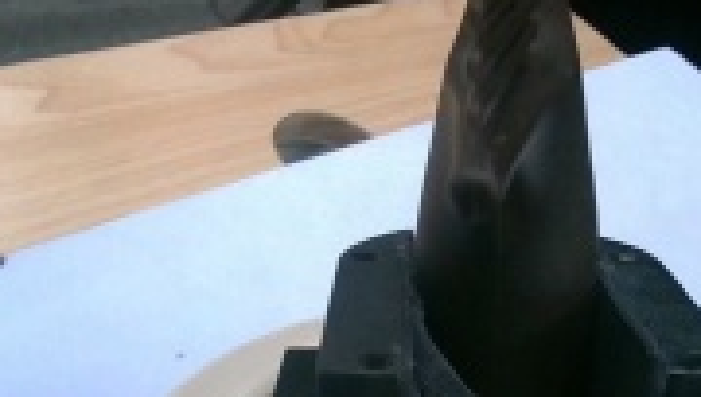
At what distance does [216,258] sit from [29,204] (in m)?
0.070

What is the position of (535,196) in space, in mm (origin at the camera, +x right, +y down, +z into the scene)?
(19, 0, 86)

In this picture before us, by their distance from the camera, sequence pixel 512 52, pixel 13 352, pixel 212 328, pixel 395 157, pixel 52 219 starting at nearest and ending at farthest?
pixel 512 52 → pixel 13 352 → pixel 212 328 → pixel 52 219 → pixel 395 157

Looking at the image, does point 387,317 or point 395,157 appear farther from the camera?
point 395,157

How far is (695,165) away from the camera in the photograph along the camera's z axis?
0.408 meters

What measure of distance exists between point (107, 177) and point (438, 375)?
0.785ft

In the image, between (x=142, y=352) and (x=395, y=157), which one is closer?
(x=142, y=352)

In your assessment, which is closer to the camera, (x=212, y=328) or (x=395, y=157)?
(x=212, y=328)

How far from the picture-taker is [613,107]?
425mm

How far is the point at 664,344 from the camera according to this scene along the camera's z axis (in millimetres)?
78

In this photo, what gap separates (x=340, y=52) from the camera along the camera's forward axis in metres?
0.419

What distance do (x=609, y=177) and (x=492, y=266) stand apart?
1.008 feet

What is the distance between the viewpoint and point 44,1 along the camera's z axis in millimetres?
1481

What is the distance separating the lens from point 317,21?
435 mm

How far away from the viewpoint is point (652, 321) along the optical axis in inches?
3.24

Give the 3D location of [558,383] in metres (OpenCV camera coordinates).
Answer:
(0.023, 0.020, 0.090)

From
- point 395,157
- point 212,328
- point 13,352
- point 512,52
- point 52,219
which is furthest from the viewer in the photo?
point 395,157

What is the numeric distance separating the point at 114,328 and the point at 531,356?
17.1 cm

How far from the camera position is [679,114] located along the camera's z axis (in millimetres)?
441

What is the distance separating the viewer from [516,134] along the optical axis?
86 mm

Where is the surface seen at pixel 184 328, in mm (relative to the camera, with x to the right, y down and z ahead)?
(-47, 38, 243)
